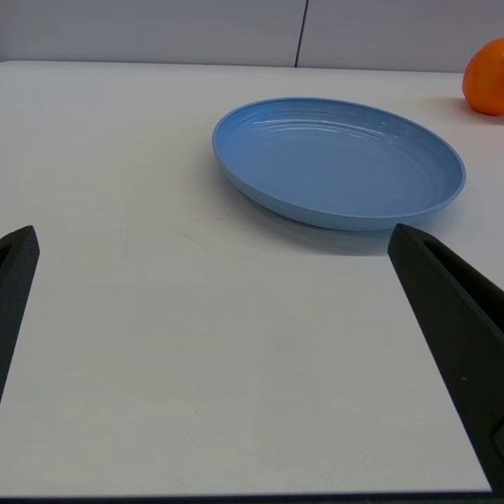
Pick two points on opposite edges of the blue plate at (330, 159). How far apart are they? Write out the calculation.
Actual size ≈ 19.2 cm
Edges: (213, 146), (463, 184)
Size in pixels = √((463 - 213)² + (184 - 146)²) = 253 px
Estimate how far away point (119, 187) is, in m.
0.368
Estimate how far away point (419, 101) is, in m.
0.519
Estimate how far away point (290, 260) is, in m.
0.306
